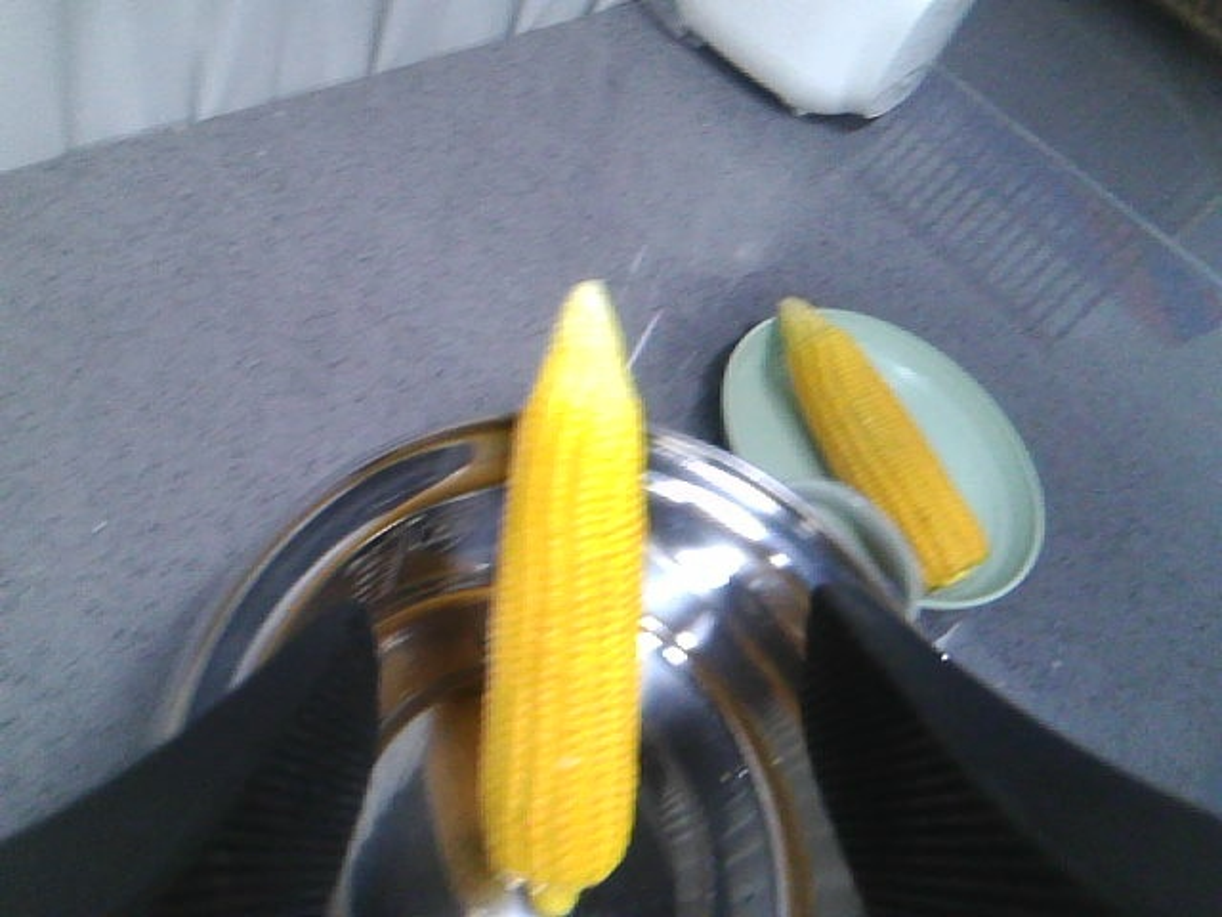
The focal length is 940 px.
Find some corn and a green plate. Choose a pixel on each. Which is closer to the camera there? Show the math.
Corn: at (871, 444), depth ≈ 50.7 cm
Green plate: at (978, 444), depth ≈ 58.2 cm
Depths: 50.7 < 58.2
Closer: corn
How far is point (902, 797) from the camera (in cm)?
9.2
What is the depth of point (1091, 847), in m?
0.07
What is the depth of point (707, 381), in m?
0.56
